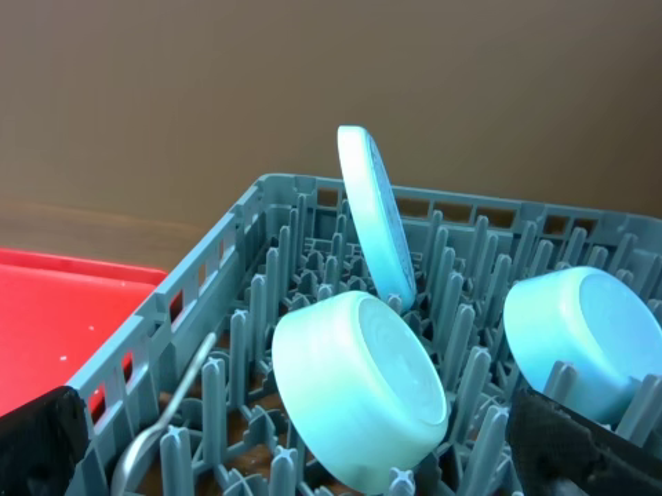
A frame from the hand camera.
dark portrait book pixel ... Not in frame.
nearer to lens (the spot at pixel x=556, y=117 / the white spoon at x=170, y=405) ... The white spoon at x=170, y=405.
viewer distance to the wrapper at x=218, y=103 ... Can't see any wrapper.
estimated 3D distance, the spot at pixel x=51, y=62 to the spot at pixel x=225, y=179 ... 284 mm.
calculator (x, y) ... Not found.
